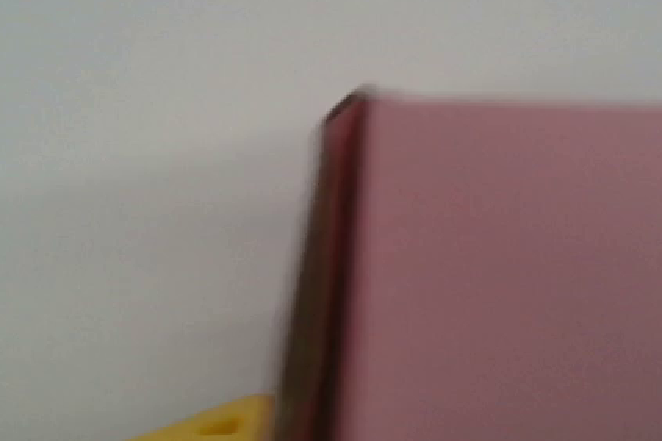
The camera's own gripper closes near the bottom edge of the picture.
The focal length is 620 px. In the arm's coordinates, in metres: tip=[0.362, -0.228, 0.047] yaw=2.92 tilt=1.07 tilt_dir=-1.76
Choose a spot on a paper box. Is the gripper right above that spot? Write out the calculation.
Paper box: pixel (575, 307)
Spot straight below the gripper: (352, 429)
Error right in the picture: about 0.030 m
Error up in the picture: about 0.009 m
Picture right, in the arm's axes = (cos(yaw), sin(yaw)) = (cos(2.92), sin(2.92)) = (-0.976, 0.220)
Picture up, in the arm's axes = (-sin(yaw), cos(yaw)) = (-0.220, -0.976)
Move = error right * picture right + error up * picture up = 0.030 * (-0.976, 0.220) + 0.009 * (-0.220, -0.976) = (-0.031, -0.002) m
Target = tip + move = (0.362, -0.228) + (-0.031, -0.002) = (0.331, -0.230) m
Distance to move = sqrt((-0.031)^2 + (-0.002)^2) = 0.031 m
Lined up (within 0.02 m)? 0.031 >= 0.02, so no
